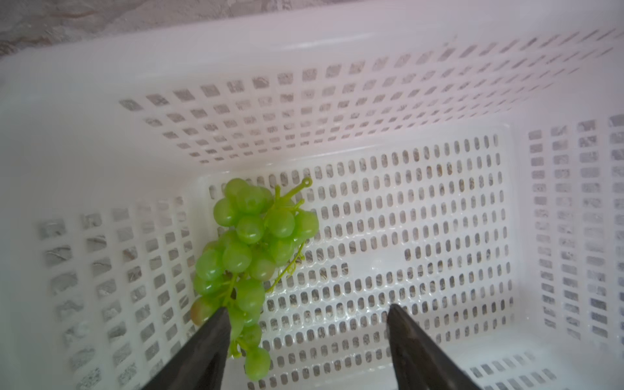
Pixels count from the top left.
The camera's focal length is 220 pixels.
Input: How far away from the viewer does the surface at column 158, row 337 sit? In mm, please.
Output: 124 millimeters.
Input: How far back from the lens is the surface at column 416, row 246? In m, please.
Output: 0.193 meters.
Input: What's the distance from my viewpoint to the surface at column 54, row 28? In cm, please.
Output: 16.0 centimeters.
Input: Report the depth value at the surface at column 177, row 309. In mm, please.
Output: 140 millimeters.
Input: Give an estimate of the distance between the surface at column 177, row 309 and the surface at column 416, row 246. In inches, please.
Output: 7.4 inches.
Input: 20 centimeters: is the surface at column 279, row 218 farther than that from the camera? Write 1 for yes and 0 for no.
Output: 0
